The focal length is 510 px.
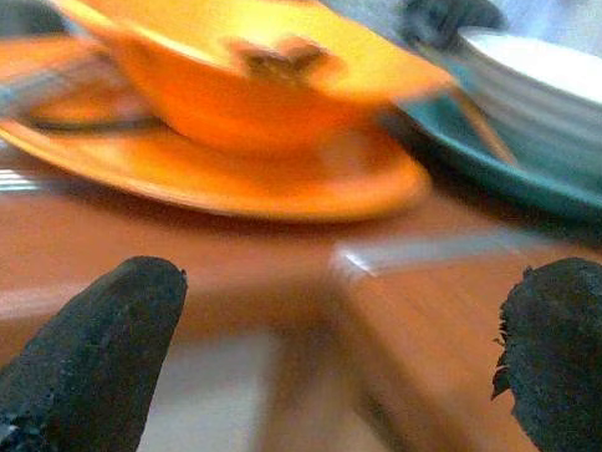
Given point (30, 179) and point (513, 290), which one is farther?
point (30, 179)

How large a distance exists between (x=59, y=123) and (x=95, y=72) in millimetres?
50

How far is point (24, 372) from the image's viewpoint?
0.06 metres

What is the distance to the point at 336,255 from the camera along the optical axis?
21.0 centimetres

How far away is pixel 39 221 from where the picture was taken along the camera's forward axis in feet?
0.62

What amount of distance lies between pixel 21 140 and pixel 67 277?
0.216 ft

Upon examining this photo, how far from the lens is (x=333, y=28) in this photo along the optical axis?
327 mm

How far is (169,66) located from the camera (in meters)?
0.19

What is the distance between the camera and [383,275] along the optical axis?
0.20 metres

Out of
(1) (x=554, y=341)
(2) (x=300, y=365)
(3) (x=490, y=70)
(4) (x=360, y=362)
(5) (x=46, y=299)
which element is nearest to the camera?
(1) (x=554, y=341)

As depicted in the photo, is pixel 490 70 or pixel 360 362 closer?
pixel 360 362

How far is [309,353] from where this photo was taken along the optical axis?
23.7 centimetres

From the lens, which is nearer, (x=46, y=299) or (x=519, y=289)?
(x=519, y=289)

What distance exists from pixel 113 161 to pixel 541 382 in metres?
0.18

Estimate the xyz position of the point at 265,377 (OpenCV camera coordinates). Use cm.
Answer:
(-1.9, 7.9, 26.1)

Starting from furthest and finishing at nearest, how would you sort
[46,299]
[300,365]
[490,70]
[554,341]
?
[490,70] > [300,365] > [46,299] > [554,341]

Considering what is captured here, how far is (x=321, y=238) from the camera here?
217 millimetres

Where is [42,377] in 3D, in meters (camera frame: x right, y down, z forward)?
(-0.031, 0.018, 0.061)

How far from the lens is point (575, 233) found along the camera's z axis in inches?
10.38

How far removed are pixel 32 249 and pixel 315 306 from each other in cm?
10.9

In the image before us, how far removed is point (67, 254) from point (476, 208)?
19.8 cm

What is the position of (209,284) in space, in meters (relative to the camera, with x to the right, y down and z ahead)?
(-0.033, 0.021, 0.183)

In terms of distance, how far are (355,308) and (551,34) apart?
1.639ft
